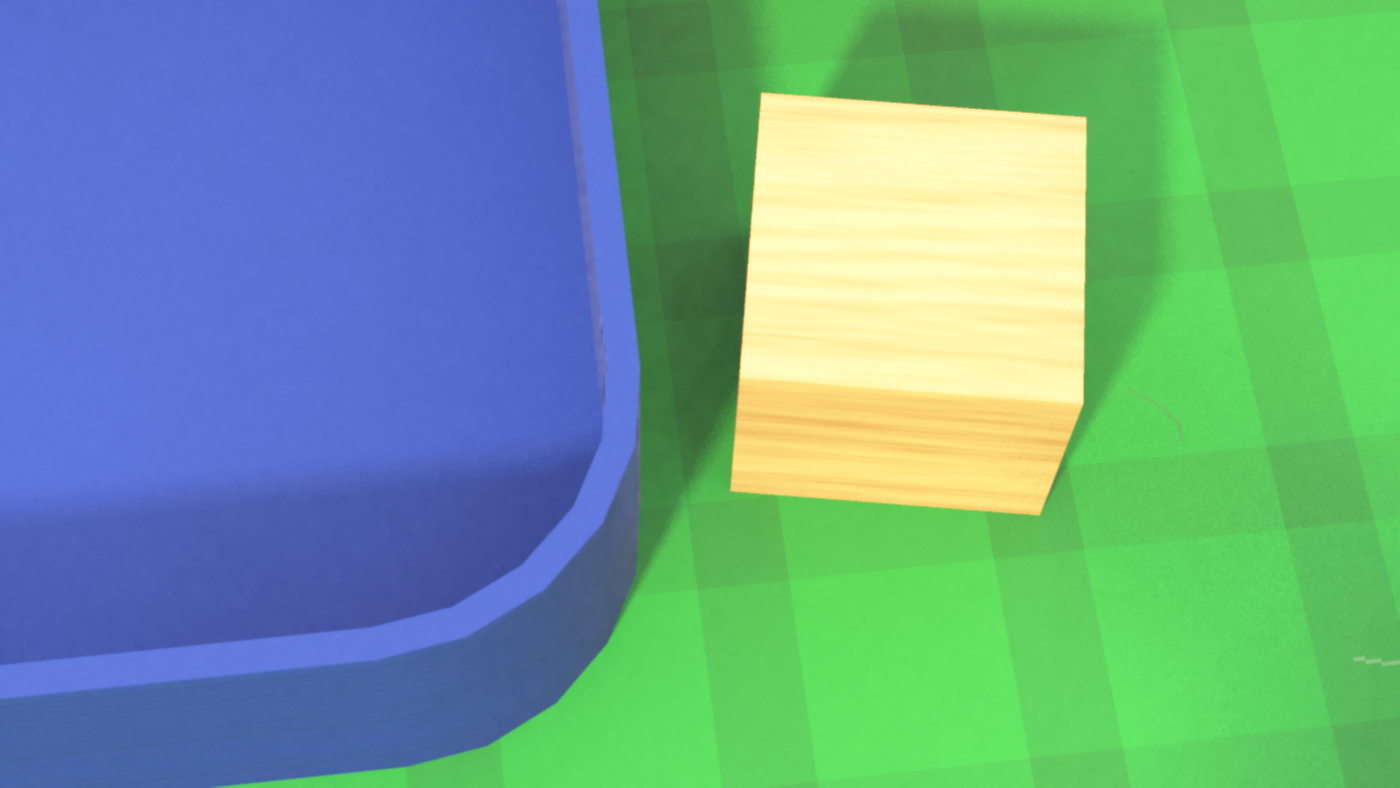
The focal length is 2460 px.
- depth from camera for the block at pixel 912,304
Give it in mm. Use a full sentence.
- From where the picture was taken, the block at pixel 912,304 is about 342 mm away.
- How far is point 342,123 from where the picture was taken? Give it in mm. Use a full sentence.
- Along the camera's viewing axis, point 342,123 is 395 mm out.
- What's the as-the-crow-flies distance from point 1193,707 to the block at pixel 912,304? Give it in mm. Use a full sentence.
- The Euclidean distance from point 1193,707 to the block at pixel 912,304 measures 75 mm.
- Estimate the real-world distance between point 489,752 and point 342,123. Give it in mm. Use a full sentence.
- The vector from point 489,752 to point 342,123 has a length of 107 mm.
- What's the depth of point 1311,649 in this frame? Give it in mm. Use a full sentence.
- Relative to the camera, point 1311,649 sits at a depth of 364 mm.
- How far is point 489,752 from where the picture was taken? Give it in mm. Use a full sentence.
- Along the camera's viewing axis, point 489,752 is 355 mm out.
